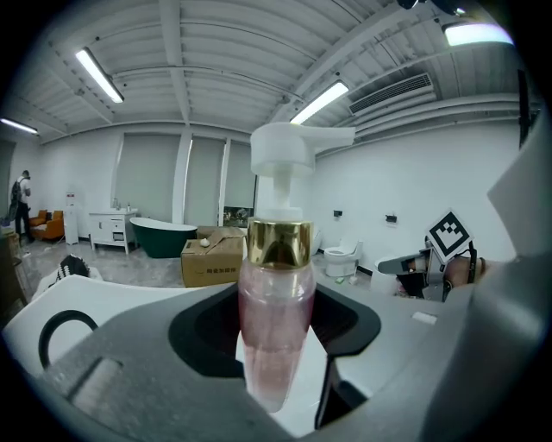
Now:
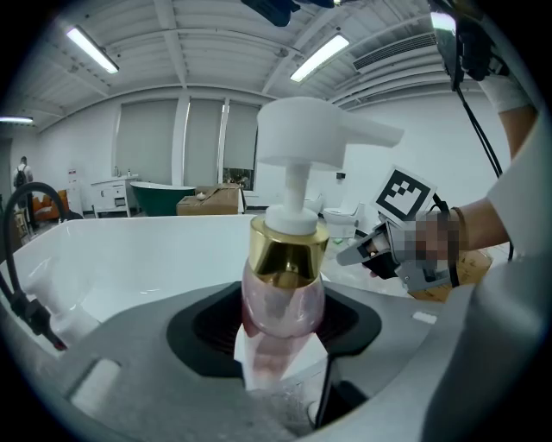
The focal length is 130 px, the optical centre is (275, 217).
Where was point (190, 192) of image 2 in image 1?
[191, 233]
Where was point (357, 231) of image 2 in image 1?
[359, 268]
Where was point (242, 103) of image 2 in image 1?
[243, 143]
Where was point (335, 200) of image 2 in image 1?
[334, 238]
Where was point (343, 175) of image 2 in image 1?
[340, 213]
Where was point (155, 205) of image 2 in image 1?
[155, 245]
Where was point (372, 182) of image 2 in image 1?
[369, 219]
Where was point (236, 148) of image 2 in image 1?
[237, 188]
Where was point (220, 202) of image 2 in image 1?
[225, 251]
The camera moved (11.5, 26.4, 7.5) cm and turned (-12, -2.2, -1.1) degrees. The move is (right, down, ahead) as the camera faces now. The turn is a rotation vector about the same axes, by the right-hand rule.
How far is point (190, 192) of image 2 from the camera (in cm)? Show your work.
Match in image 1: (191, 233)
Lens distortion: too large to triangulate
Depth: about 206.1 cm
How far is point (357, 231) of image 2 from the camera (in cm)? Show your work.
Match in image 1: (359, 268)
Lens distortion: too large to triangulate
Depth: about 225.4 cm
